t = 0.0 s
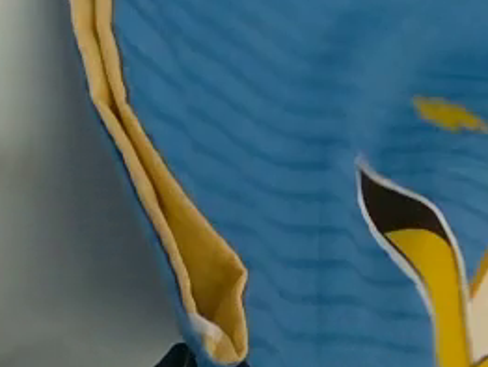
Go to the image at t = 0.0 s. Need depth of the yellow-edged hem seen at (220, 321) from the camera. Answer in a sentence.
From the lens, the yellow-edged hem seen at (220, 321) is about 13.9 centimetres away.

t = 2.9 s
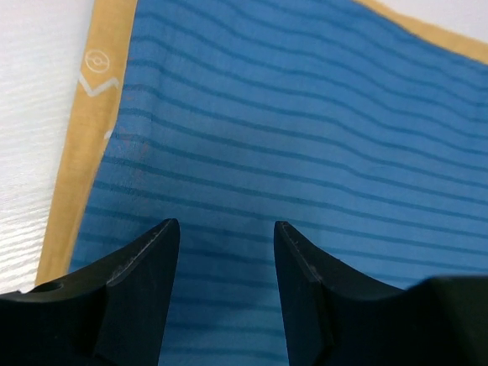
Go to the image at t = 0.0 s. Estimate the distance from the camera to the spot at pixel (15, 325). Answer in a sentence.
The distance from the camera to the spot at pixel (15, 325) comes out to 19.2 centimetres.

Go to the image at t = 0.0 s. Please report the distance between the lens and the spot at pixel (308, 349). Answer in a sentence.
In camera coordinates, the spot at pixel (308, 349) has a depth of 23.1 centimetres.

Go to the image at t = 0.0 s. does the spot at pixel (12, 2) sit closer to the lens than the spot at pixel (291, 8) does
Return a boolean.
True

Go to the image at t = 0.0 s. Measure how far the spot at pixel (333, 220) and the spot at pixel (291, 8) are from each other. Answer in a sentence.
The distance of the spot at pixel (333, 220) from the spot at pixel (291, 8) is about 7.8 centimetres.

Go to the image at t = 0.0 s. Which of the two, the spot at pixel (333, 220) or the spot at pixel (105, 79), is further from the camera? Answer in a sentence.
Looking at the spot at pixel (333, 220) and the spot at pixel (105, 79), the one further back is the spot at pixel (333, 220).

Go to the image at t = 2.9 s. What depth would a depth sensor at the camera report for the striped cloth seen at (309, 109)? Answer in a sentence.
The z-distance from the camera to the striped cloth seen at (309, 109) is 18.6 centimetres.

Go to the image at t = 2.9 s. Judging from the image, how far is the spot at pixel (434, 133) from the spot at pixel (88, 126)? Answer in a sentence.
The actual distance between the spot at pixel (434, 133) and the spot at pixel (88, 126) is close to 20.8 centimetres.

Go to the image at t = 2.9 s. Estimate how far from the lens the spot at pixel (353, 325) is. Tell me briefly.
The depth of the spot at pixel (353, 325) is 5.1 centimetres.

